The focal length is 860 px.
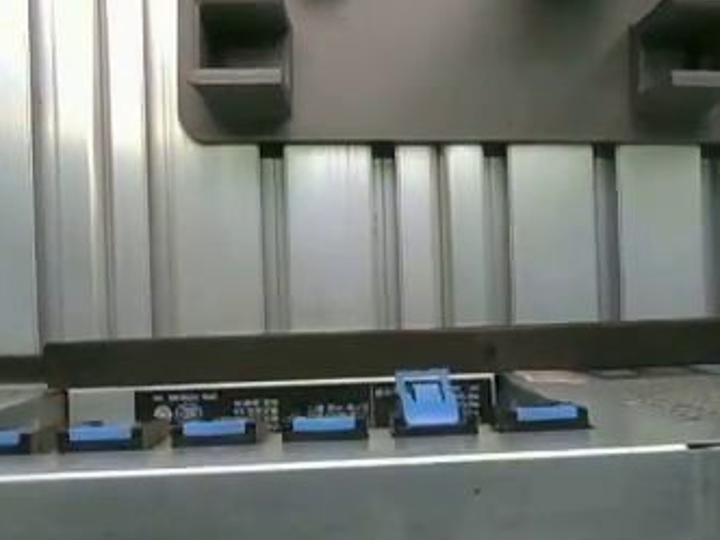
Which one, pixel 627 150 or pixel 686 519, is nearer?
pixel 686 519

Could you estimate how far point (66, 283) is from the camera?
30.0 centimetres

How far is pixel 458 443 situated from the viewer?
0.147 meters

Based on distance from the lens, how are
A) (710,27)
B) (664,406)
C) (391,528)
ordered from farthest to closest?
(710,27) → (664,406) → (391,528)

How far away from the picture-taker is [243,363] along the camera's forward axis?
0.941ft

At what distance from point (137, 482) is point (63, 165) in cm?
19.6

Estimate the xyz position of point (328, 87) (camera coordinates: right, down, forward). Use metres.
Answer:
(-0.011, -0.064, 0.304)

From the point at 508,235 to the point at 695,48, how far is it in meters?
0.089

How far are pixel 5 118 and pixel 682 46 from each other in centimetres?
23.6

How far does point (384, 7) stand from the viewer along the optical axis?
1.002 ft

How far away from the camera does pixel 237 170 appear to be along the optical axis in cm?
30.4

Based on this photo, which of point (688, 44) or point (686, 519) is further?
point (688, 44)

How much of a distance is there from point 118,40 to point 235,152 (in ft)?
0.188

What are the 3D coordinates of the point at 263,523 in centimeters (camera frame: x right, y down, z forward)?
(-1.5, 4.0, 13.3)

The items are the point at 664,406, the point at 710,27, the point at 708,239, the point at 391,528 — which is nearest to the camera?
the point at 391,528

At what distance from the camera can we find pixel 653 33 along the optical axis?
287 mm

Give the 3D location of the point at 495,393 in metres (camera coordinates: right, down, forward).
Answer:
(0.045, 0.041, 0.283)

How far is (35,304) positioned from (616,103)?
216 mm

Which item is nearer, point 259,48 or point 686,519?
point 686,519

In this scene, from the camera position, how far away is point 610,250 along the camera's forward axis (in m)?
0.304

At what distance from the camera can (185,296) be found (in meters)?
0.300

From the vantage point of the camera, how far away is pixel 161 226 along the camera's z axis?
0.991ft

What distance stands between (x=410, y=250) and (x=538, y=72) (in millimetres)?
78
